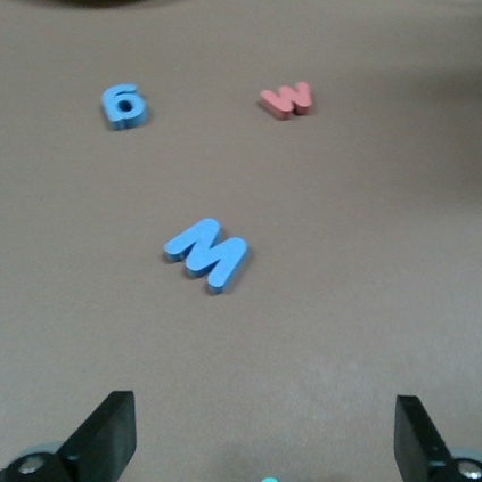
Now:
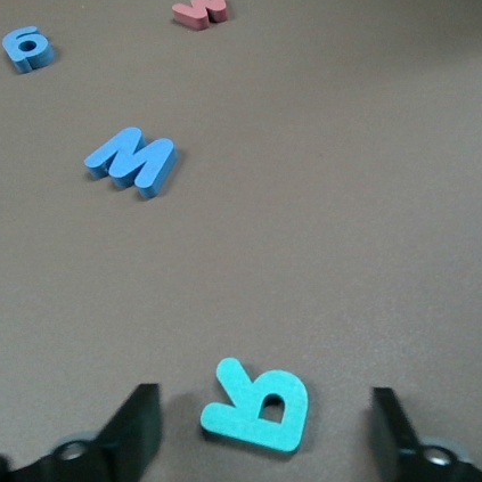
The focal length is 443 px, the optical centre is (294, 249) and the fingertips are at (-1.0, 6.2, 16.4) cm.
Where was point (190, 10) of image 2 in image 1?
[278, 100]
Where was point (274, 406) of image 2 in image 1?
out of view
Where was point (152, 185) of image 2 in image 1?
[222, 285]
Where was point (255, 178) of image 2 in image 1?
[313, 292]
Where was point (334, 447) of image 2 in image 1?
out of view
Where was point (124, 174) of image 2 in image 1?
[199, 269]
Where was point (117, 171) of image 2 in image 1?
[193, 264]
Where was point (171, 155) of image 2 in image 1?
[243, 257]
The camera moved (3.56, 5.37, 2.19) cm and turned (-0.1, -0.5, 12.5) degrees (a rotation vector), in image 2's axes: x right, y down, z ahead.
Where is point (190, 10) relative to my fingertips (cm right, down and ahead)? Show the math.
Same point in image 1: (278, 100)
Lens distortion: small
Corrected for the turn = (278, 100) rotated by (0.1, 0.5, -12.5) degrees = (250, 106)
Parallax in y = 106 - 10 = 96 px
Pixels from centre = 106 - 249 = -143 px
Depth = (focal length · move down - pixels from centre · move ahead) / parallax = (443 · 5.37 - (-143) · 2.19) / 96 = (2378.91 - (-313.17)) / 96 = 2692.08 / 96 = 28.0 cm
Right of the camera ≈ -6.6 cm
Down from the camera ≈ -15.3 cm
Offset = (right, down, depth) - fingertips = (-6.6, -15.3, 28.0) - (-1.0, 6.2, 16.4) = (-5.6, -21.5, 11.6) cm
Between the fingers? no
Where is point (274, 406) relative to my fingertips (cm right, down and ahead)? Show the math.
Same point in image 1: out of view, so can't triangulate
Estimated depth ≈ 15.4 cm
Right of the camera = (x - centre x) · depth / focal length = (274 - 294) · 15.4 / 443 = -0.7 cm
Down from the camera = (y - centre y) · depth / focal length = (406 - 249) · 15.4 / 443 = 5.5 cm
Offset = (right, down, depth) - fingertips = (-0.7, 5.5, 15.4) - (-1.0, 6.2, 16.4) = (0.3, -0.7, -1.0) cm
Between the fingers? yes
